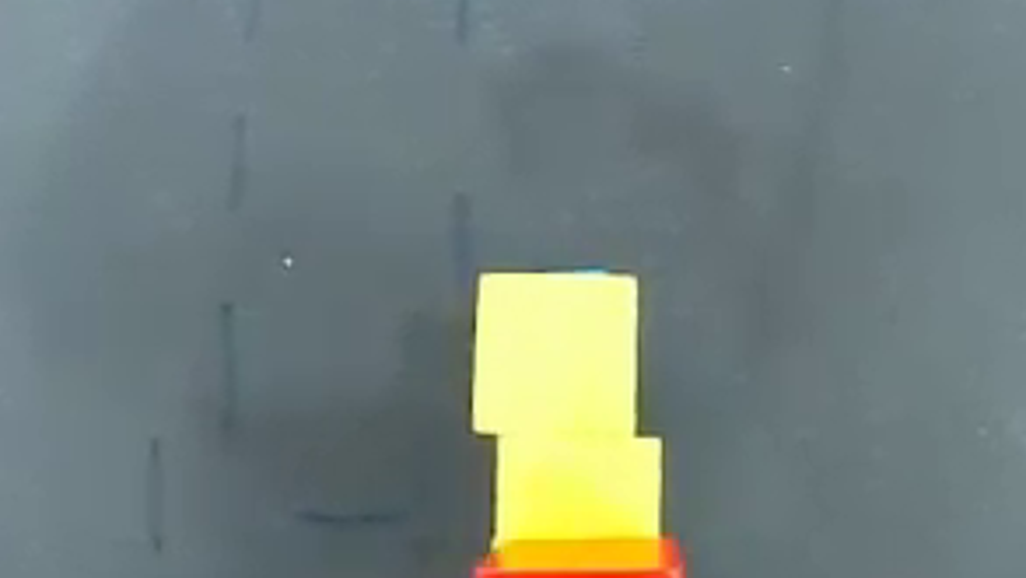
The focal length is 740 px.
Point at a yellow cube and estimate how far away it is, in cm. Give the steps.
Pixel: (558, 338)
Edges: (555, 274), (555, 436)
Size in the image = 436 − 274 = 162 px
Actual size ≈ 3.0 cm
Distance from the camera = focal length × actual size / size in the image = 740 × 3.0 / 162 = 13.7 cm
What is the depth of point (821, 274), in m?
0.227
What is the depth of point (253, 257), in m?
0.235
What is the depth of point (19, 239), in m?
0.241
